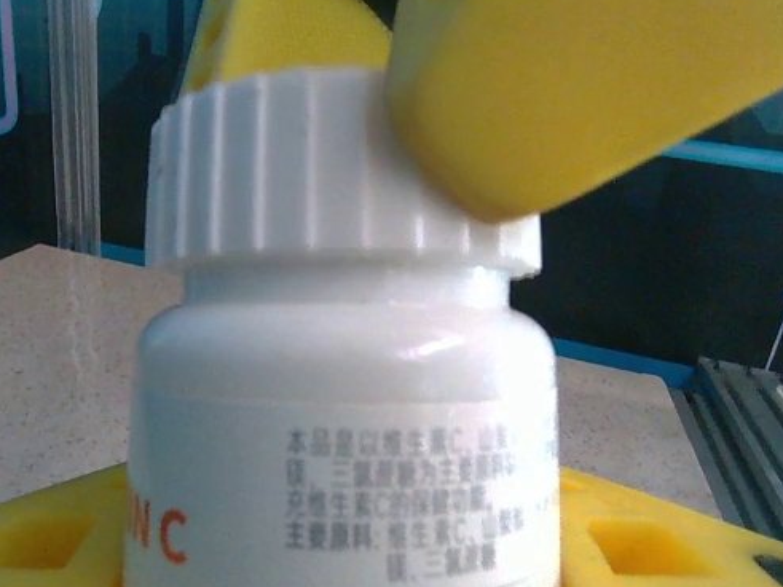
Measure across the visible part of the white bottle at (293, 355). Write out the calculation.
Physical size ≈ 3.9 cm
Endpoints: (139, 355), (552, 355)
Size in the image = 552 - 139 = 413 px
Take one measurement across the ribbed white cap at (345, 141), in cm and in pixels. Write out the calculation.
Physical size ≈ 1.5 cm
Endpoints: (342, 256), (348, 69)
Size in the image = sqrt((348 - 342)^2 + (256 - 69)^2) = 187 px
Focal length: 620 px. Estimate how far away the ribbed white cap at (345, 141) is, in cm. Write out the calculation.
Distance = focal length * physical size / size in the image = 620 * 1.5 / 187 = 5.0 cm
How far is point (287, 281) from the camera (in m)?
0.05
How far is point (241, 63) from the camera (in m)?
0.09
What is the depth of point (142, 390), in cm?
5.6
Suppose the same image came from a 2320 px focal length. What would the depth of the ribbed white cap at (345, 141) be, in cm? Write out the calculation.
Distance = focal length * physical size / size in the image = 2320 * 1.5 / 187 = 18.6 cm
